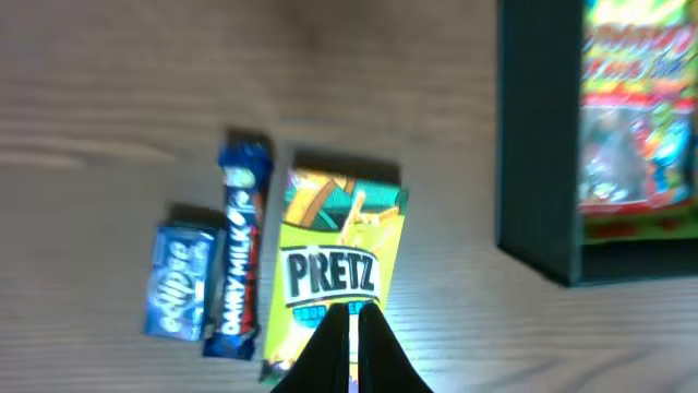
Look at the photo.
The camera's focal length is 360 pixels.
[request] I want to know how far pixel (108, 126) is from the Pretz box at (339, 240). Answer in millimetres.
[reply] Measured point to point, pixel (108, 126) and the Pretz box at (339, 240) are 170 mm apart.
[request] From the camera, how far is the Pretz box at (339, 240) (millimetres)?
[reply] The range from the camera to the Pretz box at (339, 240) is 227 mm.
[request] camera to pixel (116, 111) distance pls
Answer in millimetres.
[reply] Pixel (116, 111) lies at roughly 230 mm from the camera.
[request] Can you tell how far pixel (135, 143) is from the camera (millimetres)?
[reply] The camera sees pixel (135, 143) at a depth of 234 mm.
